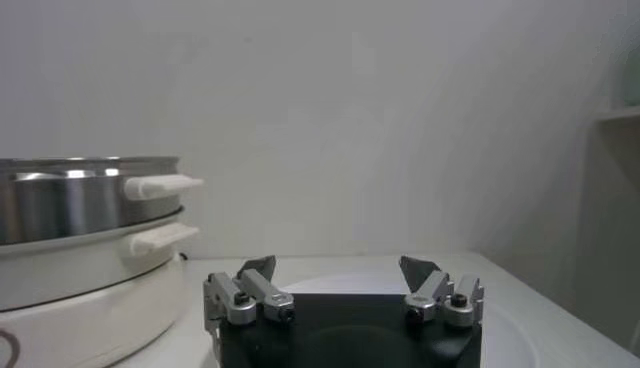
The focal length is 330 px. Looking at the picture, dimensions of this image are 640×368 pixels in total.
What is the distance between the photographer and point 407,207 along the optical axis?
0.682 metres

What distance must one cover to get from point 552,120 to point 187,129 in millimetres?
747

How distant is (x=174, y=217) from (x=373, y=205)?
1.310 feet

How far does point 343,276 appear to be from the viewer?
50.6cm

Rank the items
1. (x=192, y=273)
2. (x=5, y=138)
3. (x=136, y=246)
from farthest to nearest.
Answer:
(x=5, y=138), (x=192, y=273), (x=136, y=246)

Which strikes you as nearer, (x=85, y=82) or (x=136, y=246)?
(x=136, y=246)

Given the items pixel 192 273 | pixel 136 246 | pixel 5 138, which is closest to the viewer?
pixel 136 246

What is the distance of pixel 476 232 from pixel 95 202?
2.175 ft

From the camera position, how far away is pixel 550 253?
27.12 inches

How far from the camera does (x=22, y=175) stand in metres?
0.281

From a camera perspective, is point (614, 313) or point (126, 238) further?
point (614, 313)

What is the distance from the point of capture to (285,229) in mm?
693

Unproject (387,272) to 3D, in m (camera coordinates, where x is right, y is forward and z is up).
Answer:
(0.117, 0.600, -0.159)

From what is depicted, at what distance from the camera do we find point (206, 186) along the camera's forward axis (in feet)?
2.252

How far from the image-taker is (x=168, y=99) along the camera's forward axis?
2.223 ft

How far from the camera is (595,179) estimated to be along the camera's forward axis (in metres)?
0.666

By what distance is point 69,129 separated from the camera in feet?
2.260

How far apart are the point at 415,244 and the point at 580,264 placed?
0.355 m

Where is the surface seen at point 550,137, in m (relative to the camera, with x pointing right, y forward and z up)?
(0.459, 0.658, 0.097)

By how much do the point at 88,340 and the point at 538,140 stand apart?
786mm

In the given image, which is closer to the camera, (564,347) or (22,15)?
(564,347)

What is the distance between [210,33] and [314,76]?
0.750 ft

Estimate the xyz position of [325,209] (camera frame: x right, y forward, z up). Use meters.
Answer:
(0.004, 0.686, -0.050)
